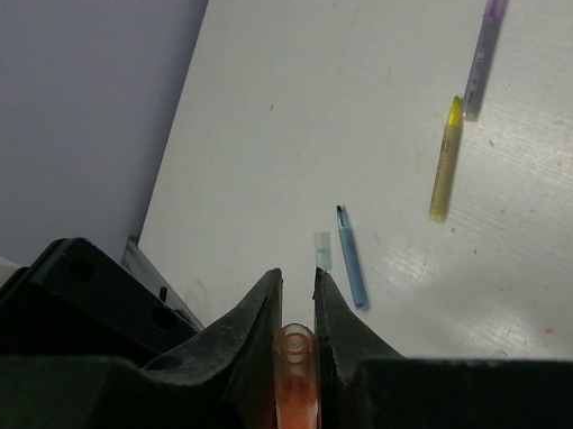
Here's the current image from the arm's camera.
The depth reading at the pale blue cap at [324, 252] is 46.3 cm.
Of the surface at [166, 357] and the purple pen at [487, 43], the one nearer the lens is the surface at [166, 357].
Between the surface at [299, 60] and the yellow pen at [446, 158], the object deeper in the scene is the surface at [299, 60].
